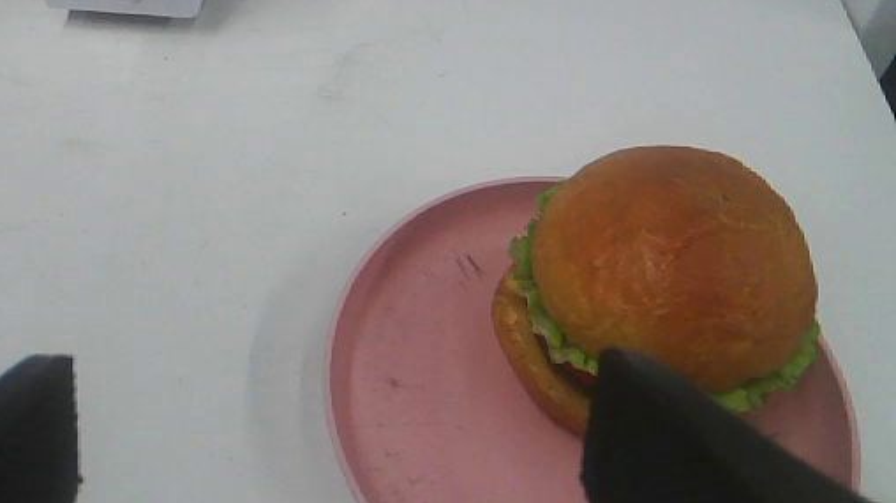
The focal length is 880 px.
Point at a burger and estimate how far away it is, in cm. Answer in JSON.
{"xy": [667, 277], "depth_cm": 31.0}
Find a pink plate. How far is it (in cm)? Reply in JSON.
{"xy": [429, 417], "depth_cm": 37.2}
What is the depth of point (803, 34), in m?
0.555
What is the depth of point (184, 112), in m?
0.499
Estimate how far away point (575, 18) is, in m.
0.560
